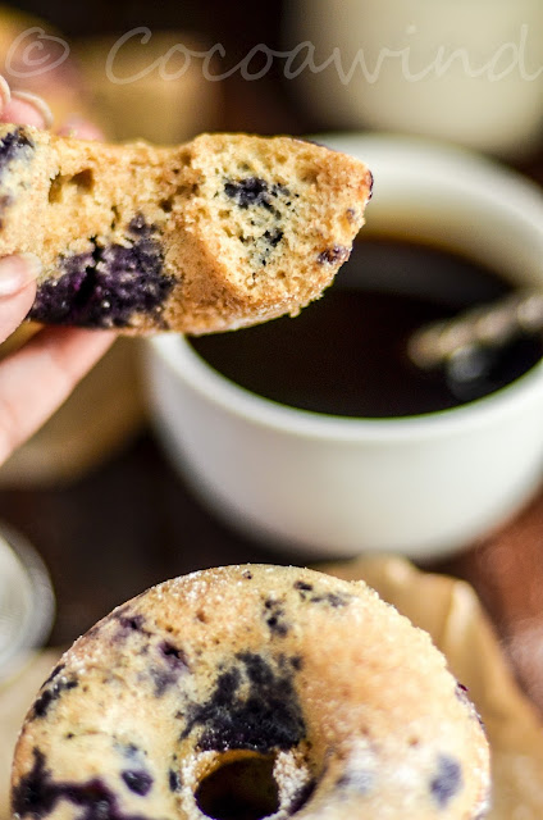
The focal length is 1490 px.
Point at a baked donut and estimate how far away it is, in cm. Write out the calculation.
Pixel: (254, 711)
Edges: (27, 719), (473, 707)
Apparent size = sqrt((473 - 27)^2 + (719 - 707)^2) = 446 px
Real size: about 7.4 cm
Depth = focal length * real size / apparent size = 1490 * 7.4 / 446 = 24.7 cm
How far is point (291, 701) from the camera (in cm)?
25.1
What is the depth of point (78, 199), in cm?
28.5
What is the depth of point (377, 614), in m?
0.251
